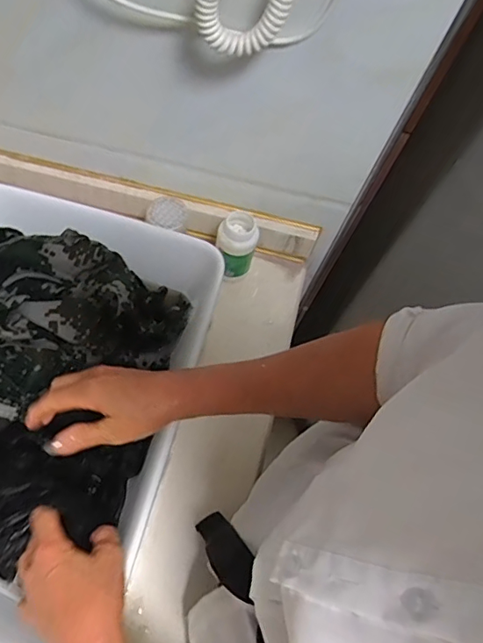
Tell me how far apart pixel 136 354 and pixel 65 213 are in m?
0.213

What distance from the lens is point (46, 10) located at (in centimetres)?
51.9

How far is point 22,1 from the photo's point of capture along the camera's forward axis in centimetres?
51.2

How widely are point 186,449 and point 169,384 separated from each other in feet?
0.826

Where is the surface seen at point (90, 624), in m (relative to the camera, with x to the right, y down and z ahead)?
(-0.111, 0.221, 0.358)

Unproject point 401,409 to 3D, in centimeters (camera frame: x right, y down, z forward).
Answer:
(9.3, 5.3, 31.7)

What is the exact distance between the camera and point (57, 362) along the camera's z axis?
1.822ft

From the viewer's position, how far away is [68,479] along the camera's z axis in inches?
19.80

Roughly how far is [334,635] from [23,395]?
17.04 inches

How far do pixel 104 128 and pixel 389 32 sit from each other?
1.153 feet

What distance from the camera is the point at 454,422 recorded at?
0.282 m

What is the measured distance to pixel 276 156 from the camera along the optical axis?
657mm

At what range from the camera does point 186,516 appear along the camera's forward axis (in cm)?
63.4

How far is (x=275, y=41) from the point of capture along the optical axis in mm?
511

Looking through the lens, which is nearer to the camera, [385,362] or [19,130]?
[385,362]

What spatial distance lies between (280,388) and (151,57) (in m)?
0.392

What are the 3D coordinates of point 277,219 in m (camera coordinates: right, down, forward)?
(0.046, -0.146, 0.746)

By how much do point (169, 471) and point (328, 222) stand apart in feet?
1.337

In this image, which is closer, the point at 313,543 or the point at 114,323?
the point at 313,543

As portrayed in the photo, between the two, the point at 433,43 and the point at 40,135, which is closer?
the point at 433,43

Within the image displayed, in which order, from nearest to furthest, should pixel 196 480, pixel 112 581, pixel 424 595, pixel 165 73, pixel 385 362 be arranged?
pixel 424 595, pixel 112 581, pixel 385 362, pixel 165 73, pixel 196 480

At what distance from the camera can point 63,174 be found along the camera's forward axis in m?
0.728

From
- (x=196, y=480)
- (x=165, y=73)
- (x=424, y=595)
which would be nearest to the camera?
(x=424, y=595)
